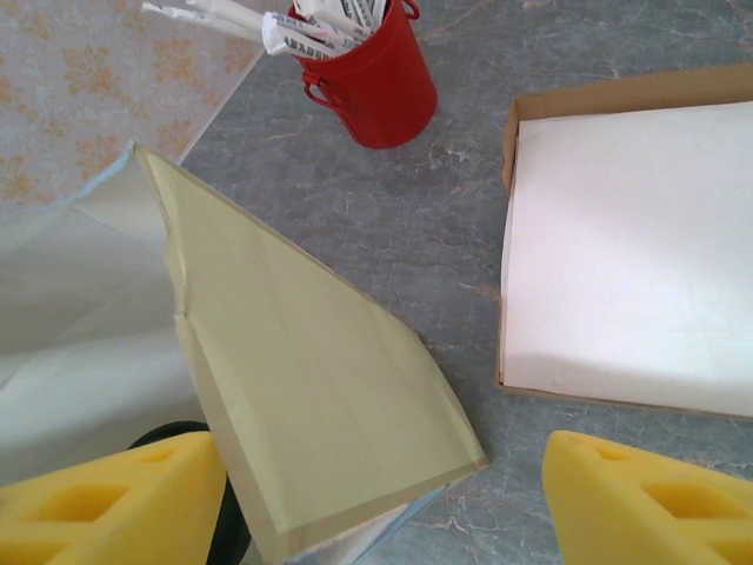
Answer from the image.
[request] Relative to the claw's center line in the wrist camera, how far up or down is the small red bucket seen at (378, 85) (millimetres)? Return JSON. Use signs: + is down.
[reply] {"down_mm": -52}
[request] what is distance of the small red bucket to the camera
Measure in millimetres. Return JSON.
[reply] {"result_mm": 356}
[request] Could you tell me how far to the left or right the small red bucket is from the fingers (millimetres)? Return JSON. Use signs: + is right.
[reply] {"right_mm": -3}
